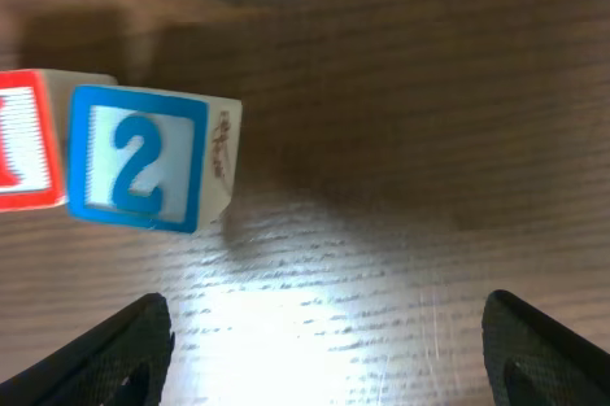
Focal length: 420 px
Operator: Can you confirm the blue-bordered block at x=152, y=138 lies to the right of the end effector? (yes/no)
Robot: No.
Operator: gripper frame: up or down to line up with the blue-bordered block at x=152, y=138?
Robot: Up.
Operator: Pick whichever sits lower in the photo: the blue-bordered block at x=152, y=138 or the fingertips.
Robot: The fingertips.
